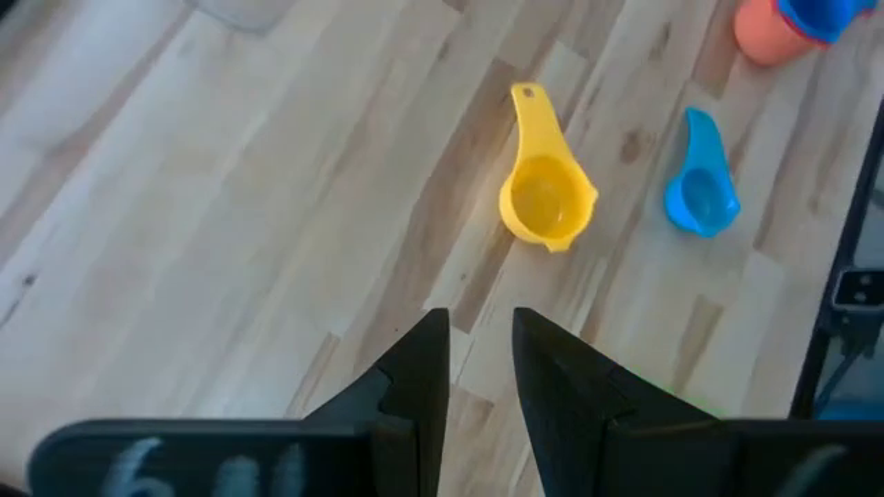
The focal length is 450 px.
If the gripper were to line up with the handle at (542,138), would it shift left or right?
Right

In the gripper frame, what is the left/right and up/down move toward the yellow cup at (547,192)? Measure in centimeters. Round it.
Right 8 centimeters, then down 3 centimeters

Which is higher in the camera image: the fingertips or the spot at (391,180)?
The spot at (391,180)

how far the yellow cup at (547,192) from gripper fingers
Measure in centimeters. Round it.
30 centimeters

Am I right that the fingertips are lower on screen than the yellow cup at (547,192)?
Yes

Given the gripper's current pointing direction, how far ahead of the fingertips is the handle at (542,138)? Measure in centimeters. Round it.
27 centimeters

